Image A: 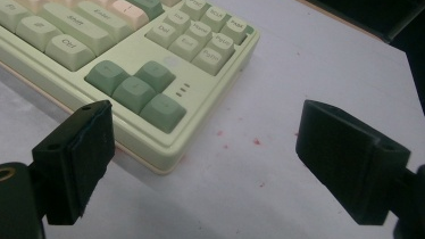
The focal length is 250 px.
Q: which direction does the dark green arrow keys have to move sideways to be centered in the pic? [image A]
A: right
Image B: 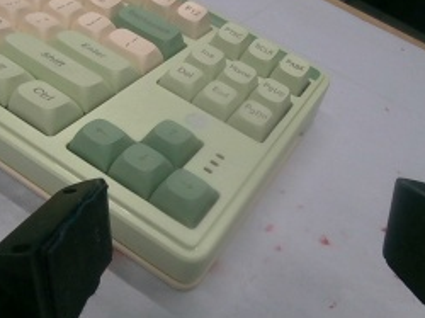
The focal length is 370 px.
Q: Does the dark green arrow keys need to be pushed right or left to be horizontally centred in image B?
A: right
